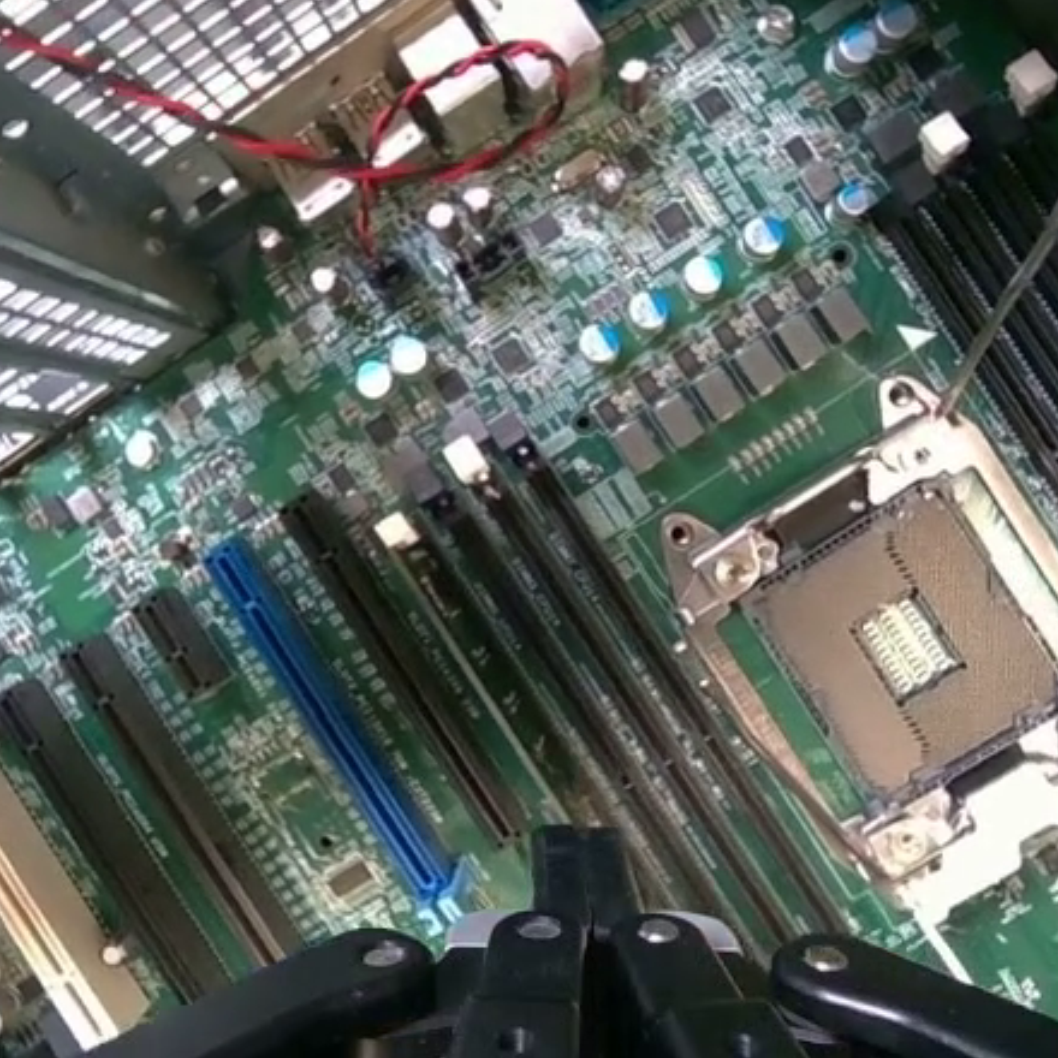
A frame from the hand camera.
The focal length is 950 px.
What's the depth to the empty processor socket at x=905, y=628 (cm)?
20.8 centimeters
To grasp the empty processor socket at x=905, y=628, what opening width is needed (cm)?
4.8 centimeters
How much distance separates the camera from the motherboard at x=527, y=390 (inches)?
8.4 inches
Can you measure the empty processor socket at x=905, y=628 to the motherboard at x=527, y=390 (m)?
0.099 meters
